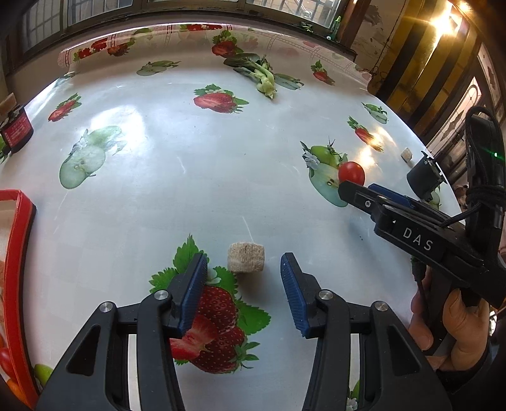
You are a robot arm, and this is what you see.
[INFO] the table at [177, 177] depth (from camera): 158 mm
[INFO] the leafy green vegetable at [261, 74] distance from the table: 246 mm
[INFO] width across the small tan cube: 22 mm
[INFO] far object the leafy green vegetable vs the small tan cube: the leafy green vegetable
